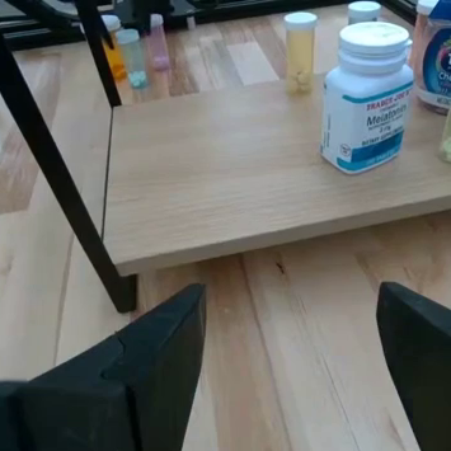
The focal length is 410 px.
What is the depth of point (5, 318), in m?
0.268
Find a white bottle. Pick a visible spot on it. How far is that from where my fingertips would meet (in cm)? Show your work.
Where the fingertips would meet: at (298, 300), depth ~ 10.9 cm
White bottle: at (367, 87), depth ~ 23.6 cm
Forward = object depth - fingertip depth = 23.6 - 10.9 = 12.7 cm
Right of the fingertips ~ 5.2 cm
Down from the fingertips ~ -10.0 cm
Total distance = sqrt(forward**2 + right**2 + down**2) = sqrt(12.7**2 + 5.2**2 + (-10.0)**2) = 17.0 cm
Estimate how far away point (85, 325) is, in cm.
26.0
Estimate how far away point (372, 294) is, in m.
0.263
